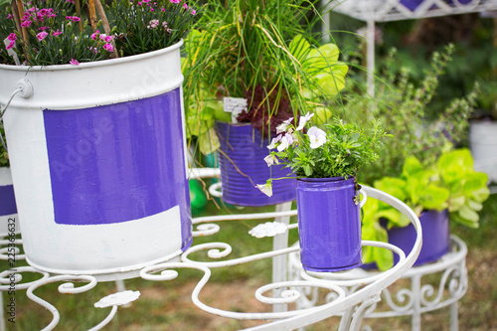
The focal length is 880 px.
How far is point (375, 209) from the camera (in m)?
1.438
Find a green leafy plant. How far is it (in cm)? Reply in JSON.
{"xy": [324, 148], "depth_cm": 102.5}
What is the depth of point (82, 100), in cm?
99.8
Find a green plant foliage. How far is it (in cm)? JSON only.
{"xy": [427, 196], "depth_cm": 146.8}
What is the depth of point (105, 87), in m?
1.005
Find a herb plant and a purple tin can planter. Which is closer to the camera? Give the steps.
Herb plant: pixel (412, 116), depth ≈ 167.6 cm
Purple tin can planter: pixel (329, 224), depth ≈ 101.8 cm
Comparison: 101.8 < 167.6
Closer to the camera: purple tin can planter
